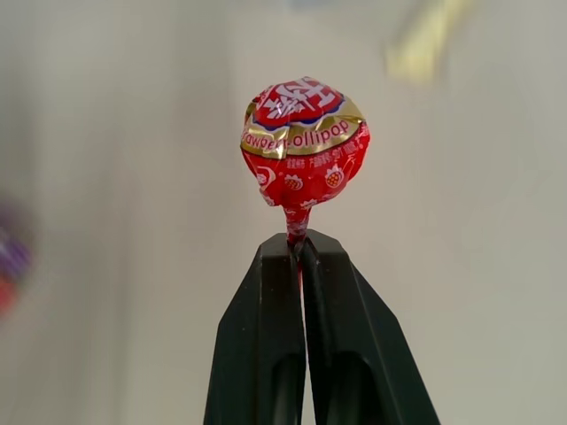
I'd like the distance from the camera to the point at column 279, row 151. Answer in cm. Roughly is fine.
Somewhere near 8 cm.
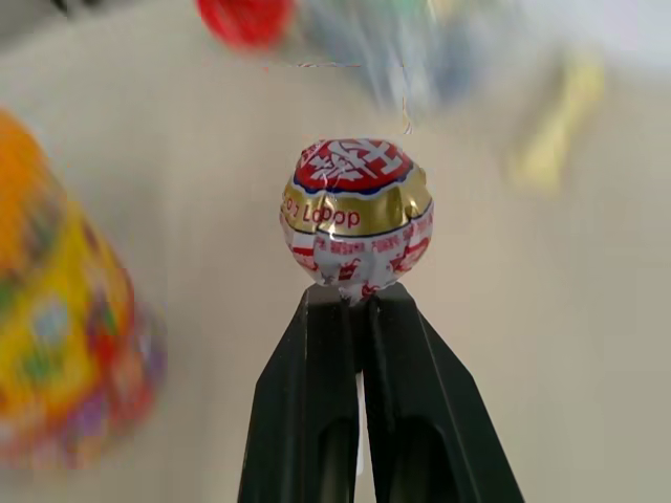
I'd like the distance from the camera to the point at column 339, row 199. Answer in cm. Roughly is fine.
Somewhere near 7 cm.
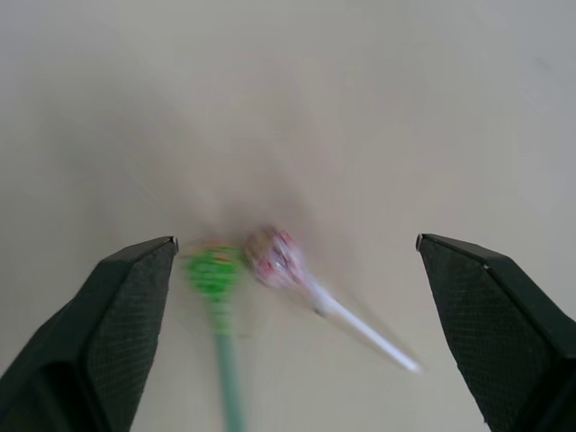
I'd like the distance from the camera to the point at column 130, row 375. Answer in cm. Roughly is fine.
Somewhere near 7 cm.
